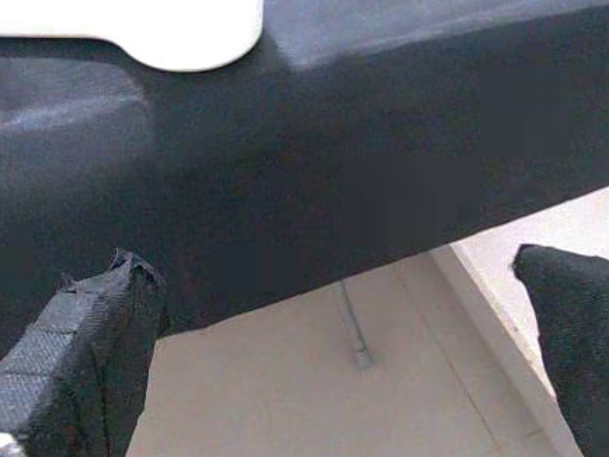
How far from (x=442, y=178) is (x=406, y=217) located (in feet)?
0.08

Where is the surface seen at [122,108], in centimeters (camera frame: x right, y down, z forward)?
(-6.1, -4.0, 19.2)

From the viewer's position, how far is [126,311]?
85 millimetres

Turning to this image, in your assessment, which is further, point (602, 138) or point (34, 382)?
point (602, 138)

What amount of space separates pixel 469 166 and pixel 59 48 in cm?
17.2

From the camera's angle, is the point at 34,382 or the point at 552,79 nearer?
the point at 34,382

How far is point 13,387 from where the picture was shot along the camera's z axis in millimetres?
64

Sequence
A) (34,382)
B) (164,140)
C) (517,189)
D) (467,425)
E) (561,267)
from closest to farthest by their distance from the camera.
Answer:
(34,382) < (561,267) < (164,140) < (517,189) < (467,425)

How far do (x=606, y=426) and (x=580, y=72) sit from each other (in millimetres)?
208

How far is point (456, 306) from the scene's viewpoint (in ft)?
2.99

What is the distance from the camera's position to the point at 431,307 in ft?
2.97

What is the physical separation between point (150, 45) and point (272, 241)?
0.09m

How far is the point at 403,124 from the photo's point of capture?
22.5 cm

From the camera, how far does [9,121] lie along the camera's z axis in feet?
0.60

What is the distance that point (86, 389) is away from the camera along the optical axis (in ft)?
0.23

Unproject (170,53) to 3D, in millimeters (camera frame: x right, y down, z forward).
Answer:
(-45, -59, 193)

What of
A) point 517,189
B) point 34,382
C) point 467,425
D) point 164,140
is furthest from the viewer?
point 467,425

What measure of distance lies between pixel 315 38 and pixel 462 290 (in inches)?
29.84

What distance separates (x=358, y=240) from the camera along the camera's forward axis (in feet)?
0.83

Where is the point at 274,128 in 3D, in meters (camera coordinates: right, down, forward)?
(-0.011, -0.036, 0.206)

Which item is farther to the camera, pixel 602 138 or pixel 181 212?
pixel 602 138

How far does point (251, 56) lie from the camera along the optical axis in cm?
20.4

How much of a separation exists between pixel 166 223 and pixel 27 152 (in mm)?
53
